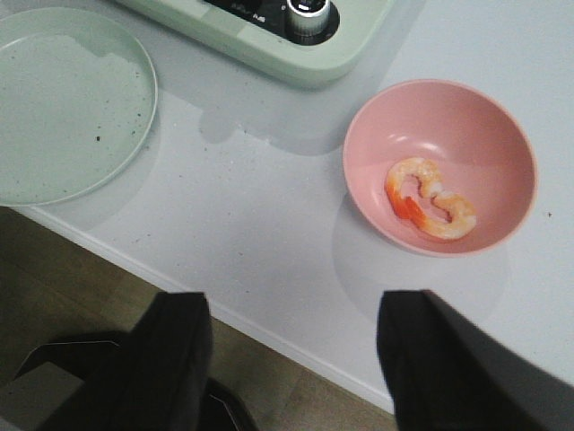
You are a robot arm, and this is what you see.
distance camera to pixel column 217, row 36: 35.0 centimeters.
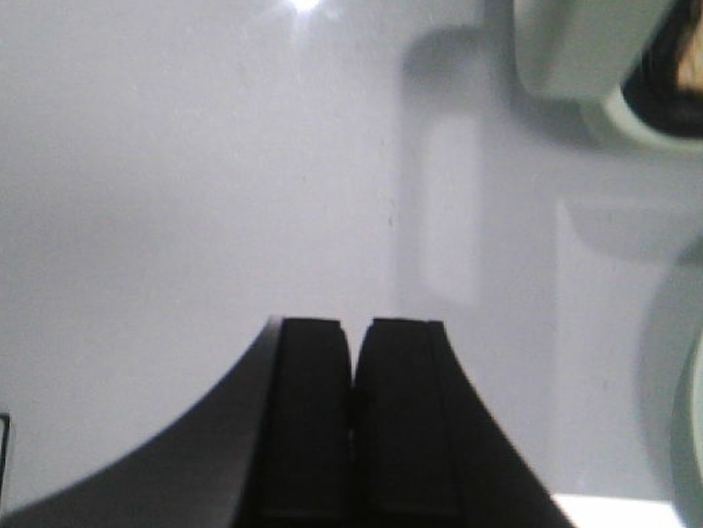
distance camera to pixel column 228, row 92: 33.9 centimeters.
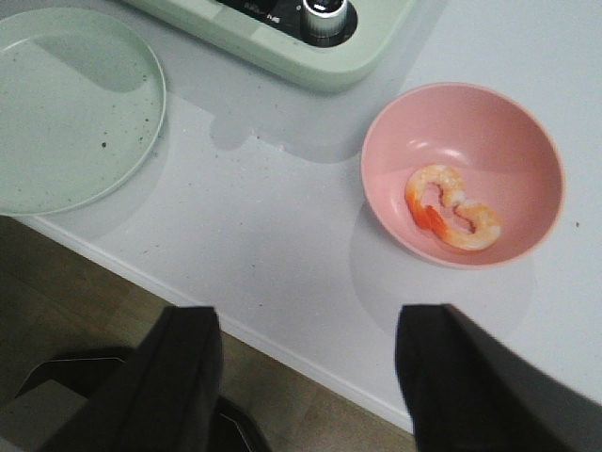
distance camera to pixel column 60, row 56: 39.3 centimeters.
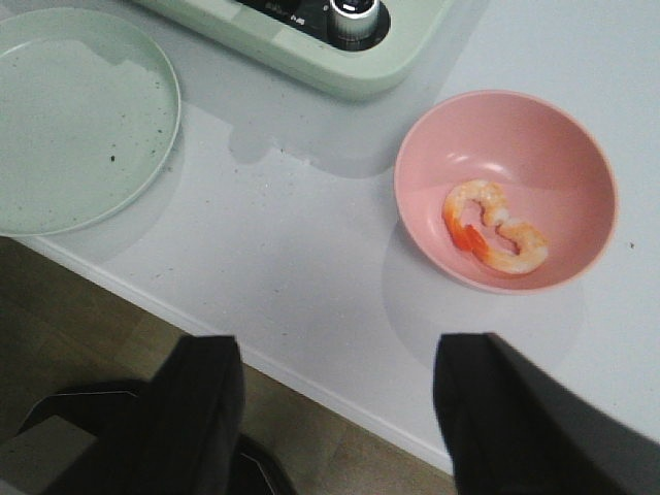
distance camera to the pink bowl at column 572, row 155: 33.1 centimeters.
